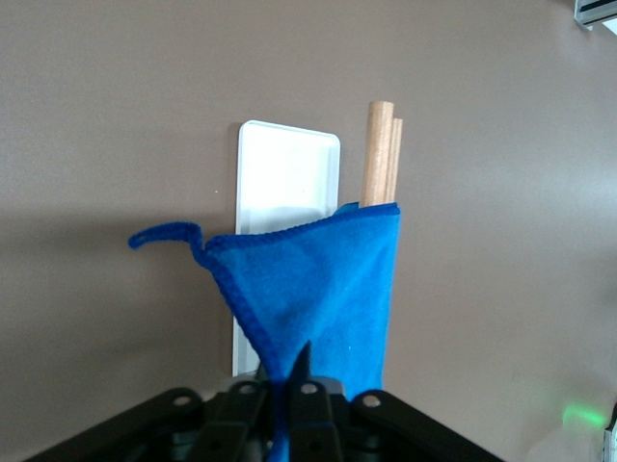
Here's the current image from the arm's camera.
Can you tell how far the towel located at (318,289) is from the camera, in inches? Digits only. 6.8
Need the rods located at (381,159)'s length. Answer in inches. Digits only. 2.6
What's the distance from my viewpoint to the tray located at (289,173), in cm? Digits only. 35.1
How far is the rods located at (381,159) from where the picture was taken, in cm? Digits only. 24.2
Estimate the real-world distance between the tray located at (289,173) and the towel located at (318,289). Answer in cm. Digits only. 19.7
